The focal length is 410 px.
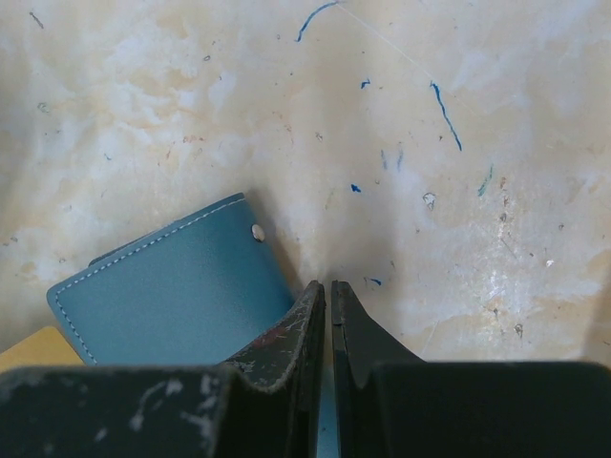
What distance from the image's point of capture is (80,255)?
173 millimetres

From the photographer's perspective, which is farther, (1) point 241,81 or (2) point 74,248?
(2) point 74,248

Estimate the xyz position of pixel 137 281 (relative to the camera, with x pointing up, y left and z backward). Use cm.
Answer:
(-1.8, 5.7, -14.5)

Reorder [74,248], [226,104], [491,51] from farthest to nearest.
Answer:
[74,248] → [226,104] → [491,51]

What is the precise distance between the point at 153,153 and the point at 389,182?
0.289 ft

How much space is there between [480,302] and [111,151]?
14.8 centimetres

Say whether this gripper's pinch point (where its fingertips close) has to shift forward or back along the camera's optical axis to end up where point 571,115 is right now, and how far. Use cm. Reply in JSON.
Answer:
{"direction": "back", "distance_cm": 2.2}

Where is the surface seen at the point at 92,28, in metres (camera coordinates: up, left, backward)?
(0.073, 0.077, -0.156)

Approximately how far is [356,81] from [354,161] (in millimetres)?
27

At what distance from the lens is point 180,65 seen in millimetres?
151

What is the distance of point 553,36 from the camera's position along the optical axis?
0.124 meters

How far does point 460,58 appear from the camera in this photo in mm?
131

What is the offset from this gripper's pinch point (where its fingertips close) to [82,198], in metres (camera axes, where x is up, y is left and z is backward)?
(0.033, 0.095, -0.020)

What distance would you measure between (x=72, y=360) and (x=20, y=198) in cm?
6.8

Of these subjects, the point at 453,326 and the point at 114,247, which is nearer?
the point at 453,326

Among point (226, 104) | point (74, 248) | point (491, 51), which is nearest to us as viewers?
point (491, 51)

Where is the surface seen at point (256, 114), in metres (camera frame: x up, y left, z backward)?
(0.041, 0.017, -0.148)

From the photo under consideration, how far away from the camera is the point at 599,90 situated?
0.123 meters

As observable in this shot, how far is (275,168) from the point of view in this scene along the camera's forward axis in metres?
0.150

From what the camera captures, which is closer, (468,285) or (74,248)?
(468,285)

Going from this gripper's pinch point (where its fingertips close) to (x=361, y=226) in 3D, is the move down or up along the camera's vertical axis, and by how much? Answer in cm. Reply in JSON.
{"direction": "up", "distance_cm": 2.2}

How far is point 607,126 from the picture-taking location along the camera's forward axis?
124 mm

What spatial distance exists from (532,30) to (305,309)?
0.112 meters

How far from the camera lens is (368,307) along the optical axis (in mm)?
151

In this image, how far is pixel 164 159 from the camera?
0.158 m

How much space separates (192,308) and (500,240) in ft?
0.355

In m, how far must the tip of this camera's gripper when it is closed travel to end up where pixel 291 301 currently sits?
0.014
